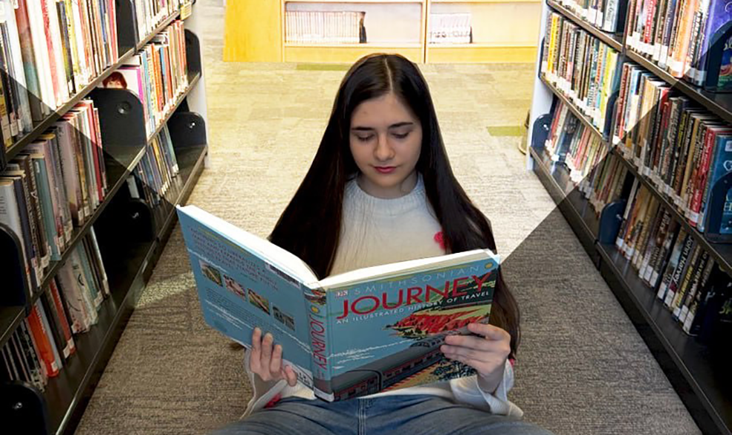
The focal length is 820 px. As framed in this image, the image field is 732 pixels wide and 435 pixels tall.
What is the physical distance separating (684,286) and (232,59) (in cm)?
419

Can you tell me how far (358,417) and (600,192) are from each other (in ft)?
6.00

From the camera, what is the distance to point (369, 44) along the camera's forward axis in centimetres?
575

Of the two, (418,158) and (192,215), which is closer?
(192,215)

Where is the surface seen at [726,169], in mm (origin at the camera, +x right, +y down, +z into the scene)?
(845, -111, 1930)

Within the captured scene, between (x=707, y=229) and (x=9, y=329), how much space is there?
1.56 m

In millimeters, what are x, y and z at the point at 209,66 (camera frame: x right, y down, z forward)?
(-1056, -1020, 5570)

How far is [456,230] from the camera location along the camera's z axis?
1.46 metres

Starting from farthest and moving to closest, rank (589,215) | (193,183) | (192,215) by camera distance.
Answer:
1. (193,183)
2. (589,215)
3. (192,215)

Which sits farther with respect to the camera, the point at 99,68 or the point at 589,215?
the point at 589,215

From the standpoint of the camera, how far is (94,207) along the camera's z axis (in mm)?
2141

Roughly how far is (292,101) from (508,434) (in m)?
3.74

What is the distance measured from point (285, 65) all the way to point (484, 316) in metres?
4.65

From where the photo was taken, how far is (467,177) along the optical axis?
3588mm

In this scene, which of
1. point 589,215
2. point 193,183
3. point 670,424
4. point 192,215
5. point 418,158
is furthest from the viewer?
point 193,183

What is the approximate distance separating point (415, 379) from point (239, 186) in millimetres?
2372

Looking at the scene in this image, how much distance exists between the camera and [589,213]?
2.91 metres

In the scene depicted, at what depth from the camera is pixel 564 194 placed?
10.3 ft

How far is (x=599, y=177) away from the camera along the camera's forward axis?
9.59 ft

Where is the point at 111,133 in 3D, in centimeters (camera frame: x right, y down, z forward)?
(-77, -26, 251)

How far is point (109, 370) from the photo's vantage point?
2148 mm

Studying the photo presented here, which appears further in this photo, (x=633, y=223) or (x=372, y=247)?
(x=633, y=223)

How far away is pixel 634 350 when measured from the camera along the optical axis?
7.36 feet
